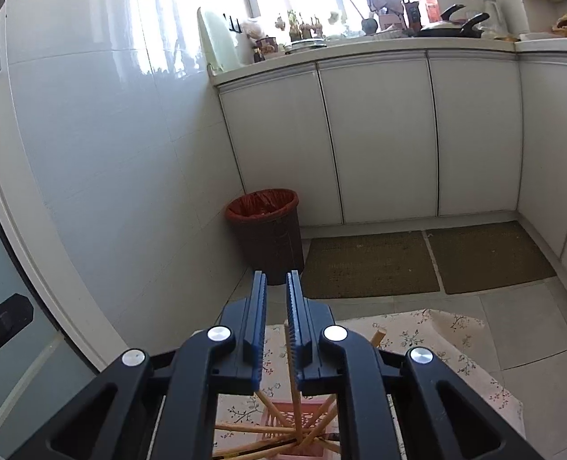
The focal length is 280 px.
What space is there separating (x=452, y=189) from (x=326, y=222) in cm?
55.1

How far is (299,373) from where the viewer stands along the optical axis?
68 millimetres

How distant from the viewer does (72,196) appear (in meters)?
0.435

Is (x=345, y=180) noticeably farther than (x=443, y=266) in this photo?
Yes

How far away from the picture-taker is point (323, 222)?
46.29 inches

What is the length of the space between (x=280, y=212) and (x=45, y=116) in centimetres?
71.2

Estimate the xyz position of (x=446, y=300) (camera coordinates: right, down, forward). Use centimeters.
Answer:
(51.8, 23.2, 75.1)

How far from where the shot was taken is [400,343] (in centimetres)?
39.7

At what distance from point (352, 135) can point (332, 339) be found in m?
0.978

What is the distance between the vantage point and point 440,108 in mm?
805

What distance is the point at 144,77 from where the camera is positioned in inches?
24.03

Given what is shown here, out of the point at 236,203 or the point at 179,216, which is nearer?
the point at 179,216

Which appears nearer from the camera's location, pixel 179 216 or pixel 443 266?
pixel 179 216

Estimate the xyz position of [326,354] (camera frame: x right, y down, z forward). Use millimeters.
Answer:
(13, 36, 75)

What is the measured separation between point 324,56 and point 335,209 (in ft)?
1.971

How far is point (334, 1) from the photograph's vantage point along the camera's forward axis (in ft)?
3.807

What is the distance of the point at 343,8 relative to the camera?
1.167 metres
